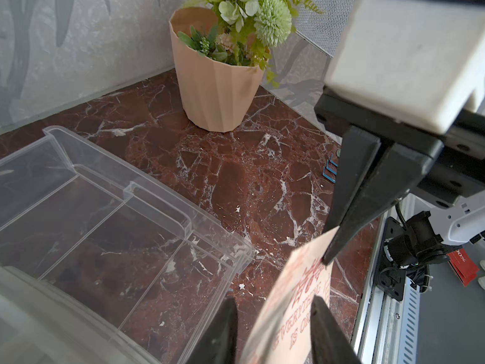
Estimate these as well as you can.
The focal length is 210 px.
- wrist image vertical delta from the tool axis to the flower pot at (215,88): 6.3 cm up
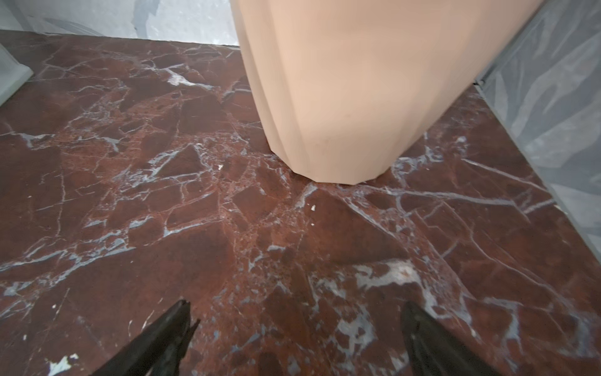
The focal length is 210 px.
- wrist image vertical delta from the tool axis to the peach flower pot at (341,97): 7.8 cm up
